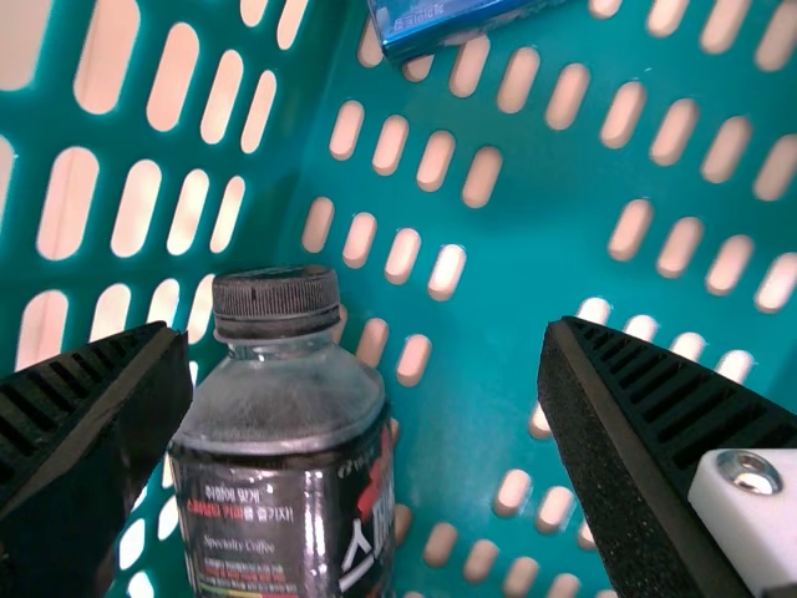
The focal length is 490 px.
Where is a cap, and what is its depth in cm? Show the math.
Pixel: (272, 302)
Edges: (213, 307), (338, 298)
Size in pixels = √((338 - 213)² + (307 - 298)²) = 125 px
Physical size ≈ 3.9 cm
Depth = focal length × physical size / size in pixels = 490 × 3.9 / 125 = 15.3 cm
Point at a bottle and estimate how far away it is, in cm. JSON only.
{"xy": [280, 449], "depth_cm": 13.4}
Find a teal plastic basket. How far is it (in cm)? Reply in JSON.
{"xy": [638, 212], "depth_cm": 17.0}
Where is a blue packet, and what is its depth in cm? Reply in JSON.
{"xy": [414, 28], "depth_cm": 15.0}
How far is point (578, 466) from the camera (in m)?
0.095
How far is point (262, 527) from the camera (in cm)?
13.6
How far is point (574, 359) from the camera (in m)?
0.100
